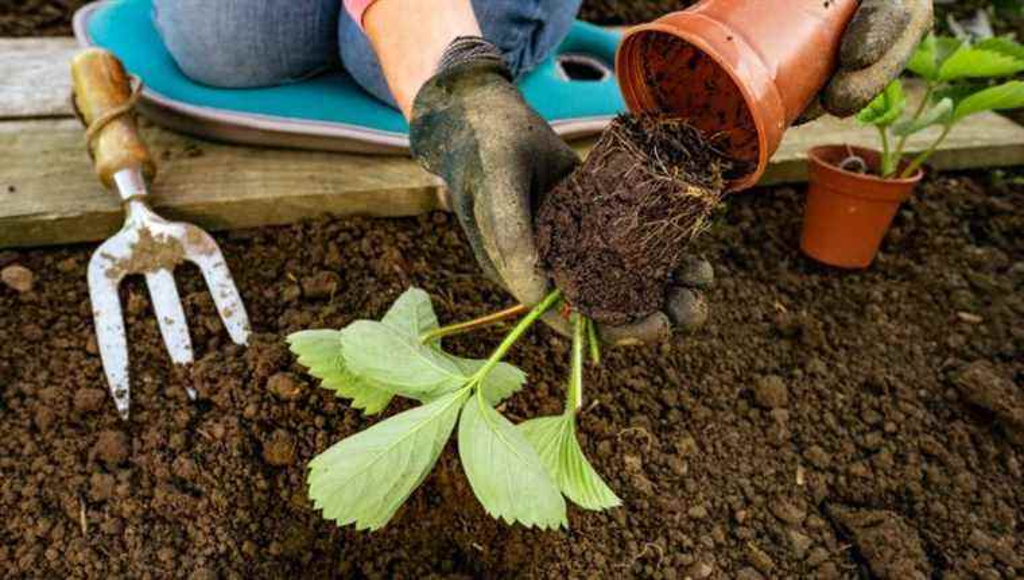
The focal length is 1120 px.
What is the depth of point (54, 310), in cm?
76.2
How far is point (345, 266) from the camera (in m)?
0.797
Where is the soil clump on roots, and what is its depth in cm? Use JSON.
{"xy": [631, 215], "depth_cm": 59.5}
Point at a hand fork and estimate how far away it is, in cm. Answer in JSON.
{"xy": [139, 229], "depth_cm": 76.0}
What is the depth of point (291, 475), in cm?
67.8
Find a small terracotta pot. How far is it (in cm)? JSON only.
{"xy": [849, 207], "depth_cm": 85.3}
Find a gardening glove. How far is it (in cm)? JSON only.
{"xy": [512, 180], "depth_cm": 63.4}
